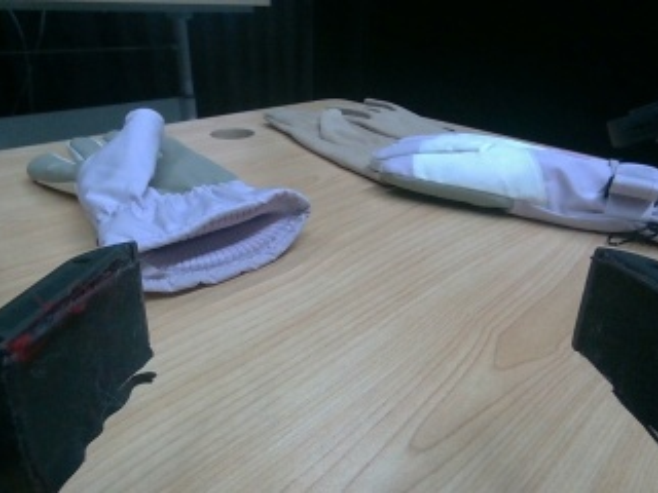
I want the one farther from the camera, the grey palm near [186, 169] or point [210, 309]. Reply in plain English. The grey palm near [186, 169], I'd say.
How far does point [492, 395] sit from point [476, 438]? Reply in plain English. That's roughly 2.4 cm.
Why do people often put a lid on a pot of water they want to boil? The lid keeps heat in, so the water boils sooner.
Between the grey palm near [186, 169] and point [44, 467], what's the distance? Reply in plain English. 27.9 cm or so.
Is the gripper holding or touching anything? No, its jaws are open with nothing between them.
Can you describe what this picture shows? Several work gloves in pale purple, grey and beige lie on a light wooden table, with the dark jaws of a gripper in the foreground.
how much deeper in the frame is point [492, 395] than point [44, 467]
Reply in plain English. It's 11.6 cm deeper.
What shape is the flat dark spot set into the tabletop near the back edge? Round, seen as an oval
